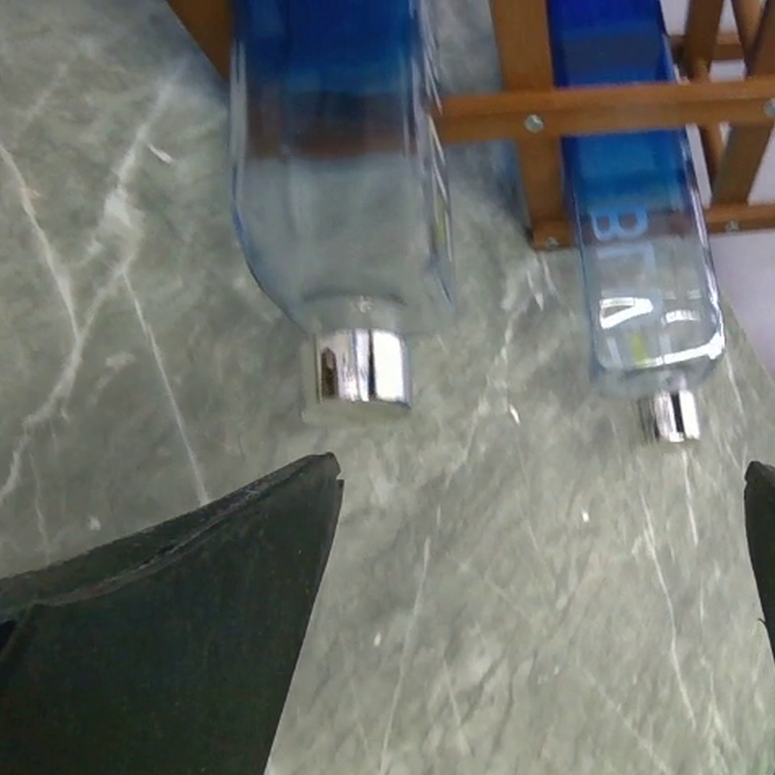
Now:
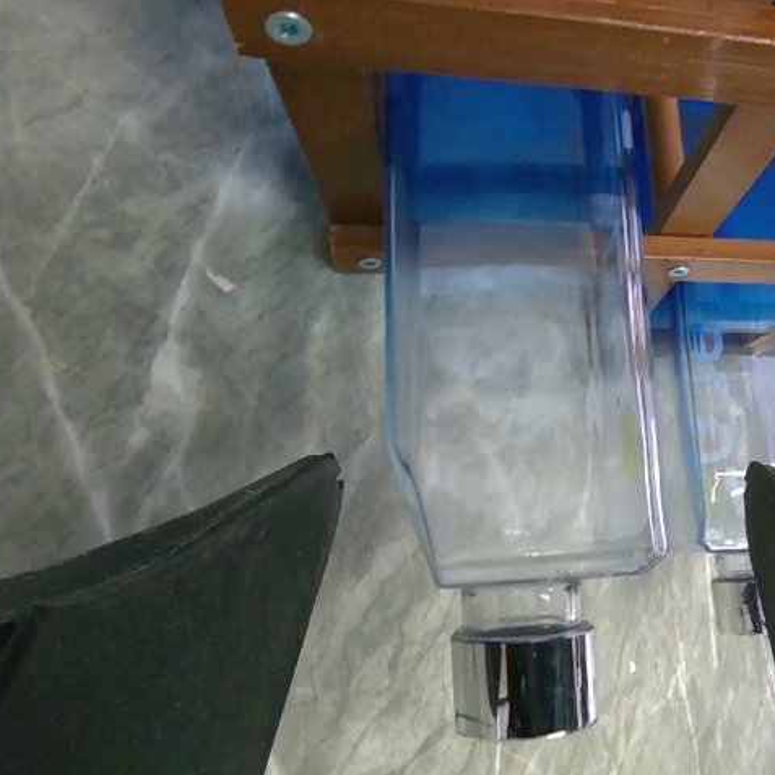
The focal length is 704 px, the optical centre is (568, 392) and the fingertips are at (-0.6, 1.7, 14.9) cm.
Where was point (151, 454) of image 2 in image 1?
[105, 261]
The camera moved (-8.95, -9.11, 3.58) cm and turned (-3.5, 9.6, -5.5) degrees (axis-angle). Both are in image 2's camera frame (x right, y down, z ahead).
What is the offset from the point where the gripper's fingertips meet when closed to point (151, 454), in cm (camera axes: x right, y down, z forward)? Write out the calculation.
Match in image 1: (105, 261)
Lens distortion: small
Corrected for the turn = (105, 261) rotated by (3.5, -9.6, 5.5) degrees = (-77, 137)
Disparity in y = 137 - 454 = -317 px
Pixels from centre = 137 - 392 = -255 px
Depth = (focal length · move down - pixels from centre · move ahead) / disparity = (704 · (-9.11) - (-255) · 3.58) / (-317) = (-6413.44 - (-912.9)) / (-317) = -5500.54 / (-317) = 17.4 cm
Right of the camera = (x - centre x) · depth / focal length = (151 - 568) · 17.4 / 704 = -10.3 cm
Down from the camera = (y - centre y) · depth / focal length = (454 - 392) · 17.4 / 704 = 1.5 cm
Offset = (right, down, depth) - fingertips = (-10.3, 1.5, 17.4) - (-0.6, 1.7, 14.9) = (-9.7, -0.2, 2.5) cm
Would the fingertips close on that exact spot? no
